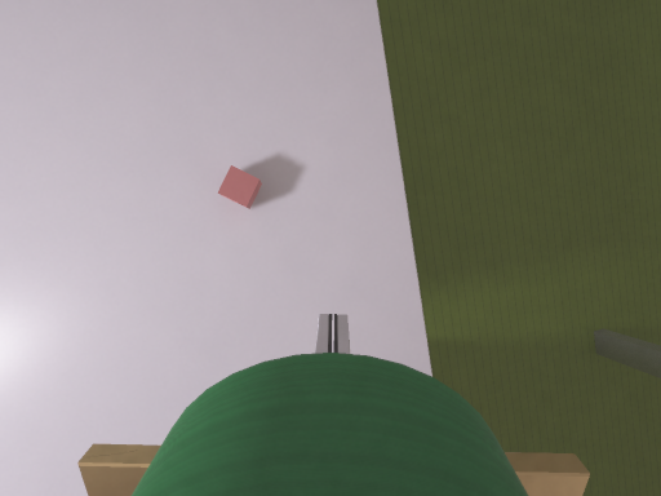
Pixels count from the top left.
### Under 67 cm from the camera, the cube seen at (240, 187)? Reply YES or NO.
YES.

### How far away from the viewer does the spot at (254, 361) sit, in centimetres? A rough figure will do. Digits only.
36

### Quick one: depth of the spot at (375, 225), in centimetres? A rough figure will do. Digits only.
37

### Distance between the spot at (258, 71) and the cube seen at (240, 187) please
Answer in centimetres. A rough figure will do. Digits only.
14

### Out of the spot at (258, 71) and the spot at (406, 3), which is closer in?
spot at (258, 71)

